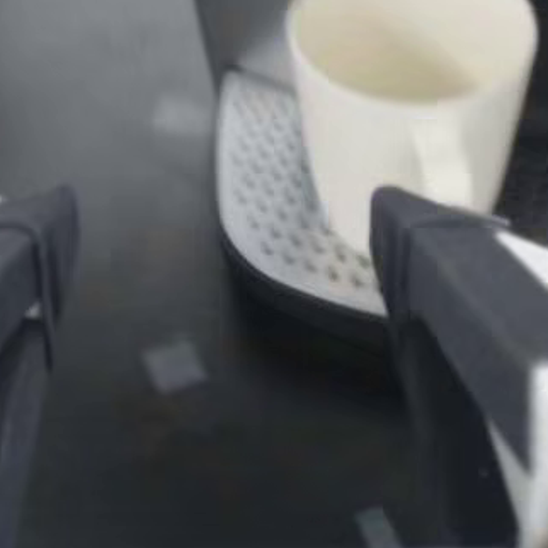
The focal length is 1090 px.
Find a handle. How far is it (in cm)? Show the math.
Location: (441, 148)
Edge pixels: (420, 170), (468, 161)
Size in the image = sqrt((468 - 420)^2 + (170 - 161)^2) = 49 px
Real size: about 1.5 cm
Depth = focal length * real size / size in the image = 1090 * 1.5 / 49 = 33.4 cm
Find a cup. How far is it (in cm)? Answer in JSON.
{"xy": [411, 38], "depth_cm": 39.3}
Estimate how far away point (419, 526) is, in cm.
36.3
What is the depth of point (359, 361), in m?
0.410
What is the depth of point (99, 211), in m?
0.471
